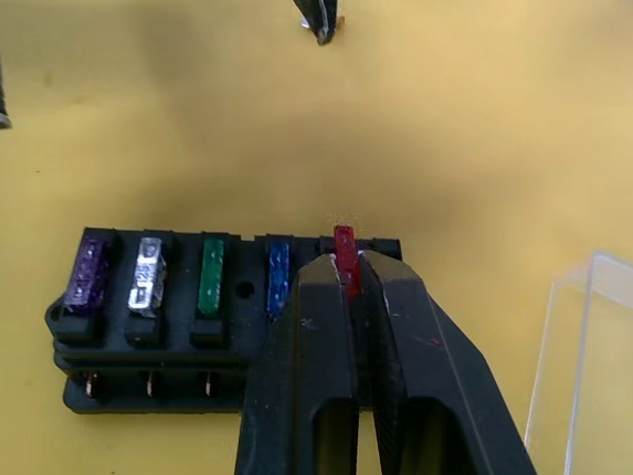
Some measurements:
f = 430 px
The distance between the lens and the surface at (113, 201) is 14.6 centimeters.
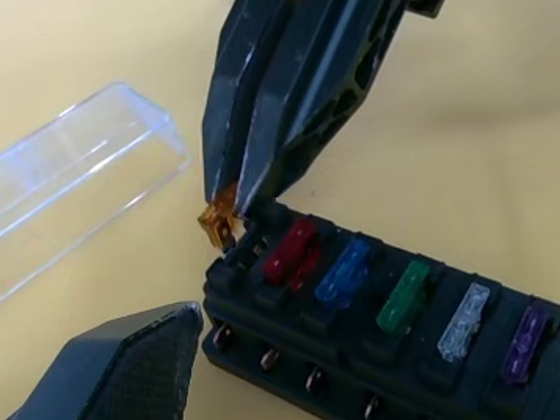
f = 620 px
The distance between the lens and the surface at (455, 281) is 15.8 centimeters.
